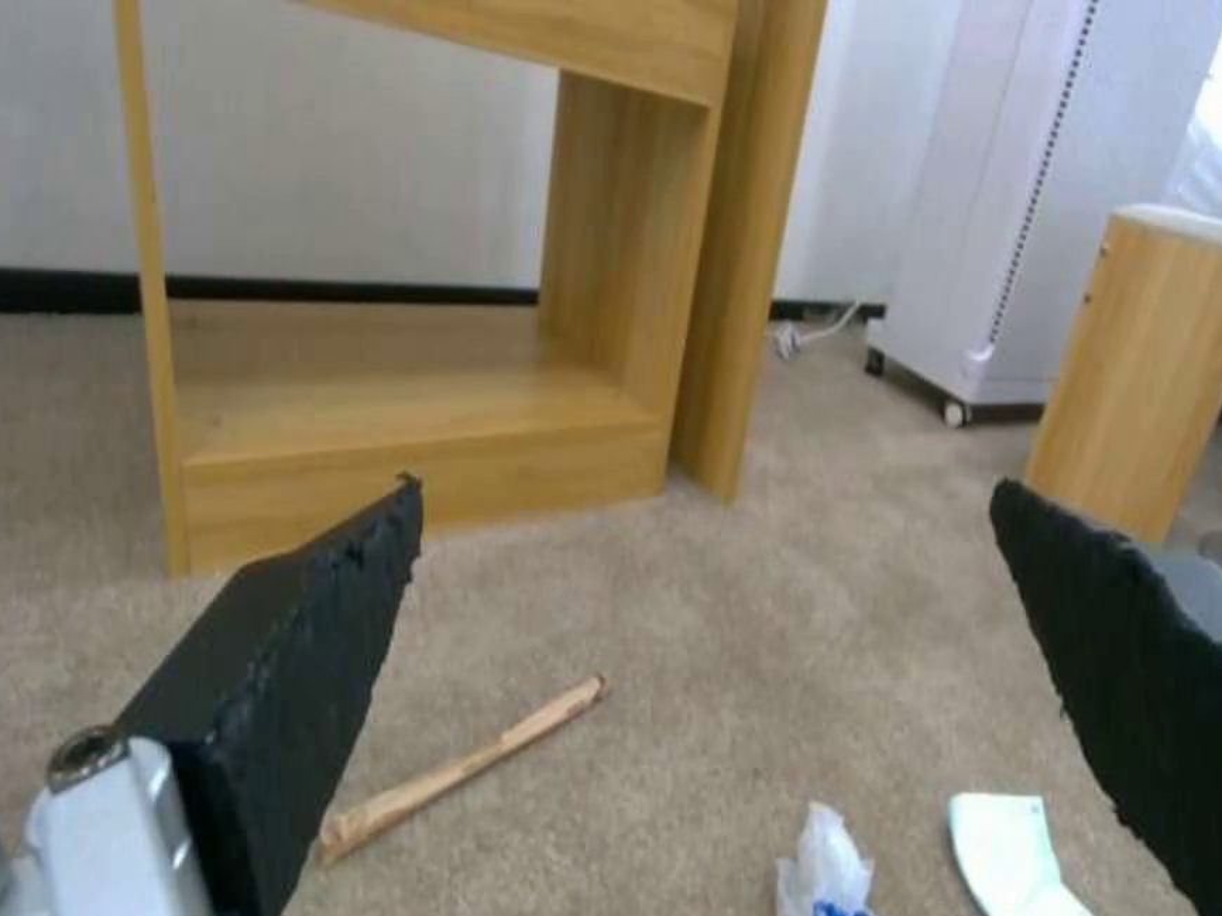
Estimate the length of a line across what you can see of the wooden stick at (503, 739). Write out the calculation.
Actual span ~ 25.9 cm
Edge pixels: (321, 844), (606, 681)
Span in the image = sqrt((606 - 321)**2 + (844 - 681)**2) = 328 px
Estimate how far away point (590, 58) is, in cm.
71.7
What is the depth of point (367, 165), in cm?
119.6
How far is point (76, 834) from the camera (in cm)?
5.9
